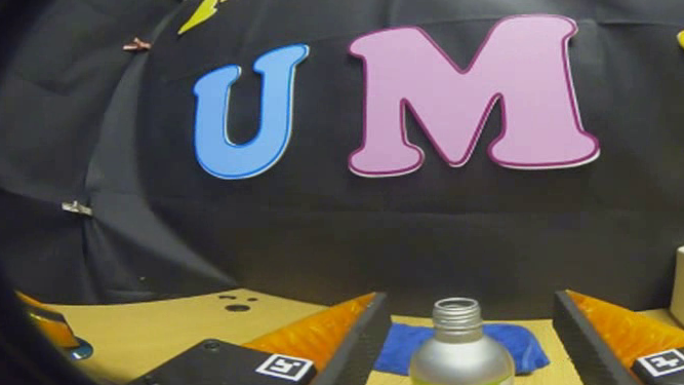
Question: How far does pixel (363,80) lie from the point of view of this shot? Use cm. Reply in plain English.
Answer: Relative to the camera, pixel (363,80) sits at a depth of 50.5 cm.

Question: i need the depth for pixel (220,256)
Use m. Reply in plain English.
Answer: The estimated depth of pixel (220,256) from the camera is 0.686 m.

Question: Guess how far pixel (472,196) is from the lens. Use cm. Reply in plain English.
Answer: Pixel (472,196) lies at roughly 43.9 cm from the camera.

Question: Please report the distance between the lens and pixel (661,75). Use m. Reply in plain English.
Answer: Pixel (661,75) is at a depth of 0.270 m.

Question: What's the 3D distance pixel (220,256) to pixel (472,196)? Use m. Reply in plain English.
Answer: Pixel (472,196) lies at a distance from pixel (220,256) of about 0.549 m.

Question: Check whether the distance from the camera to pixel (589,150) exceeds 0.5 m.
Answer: No

